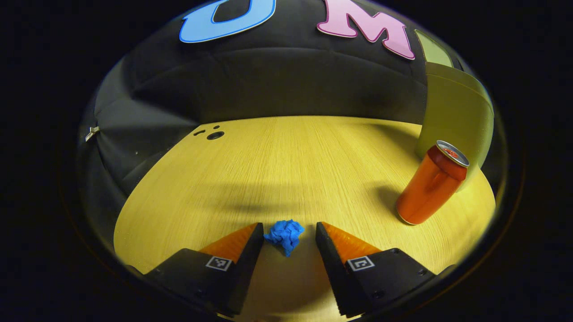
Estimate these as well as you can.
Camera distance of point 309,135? 34.2cm
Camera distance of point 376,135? 34.0cm
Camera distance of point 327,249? 9.3cm
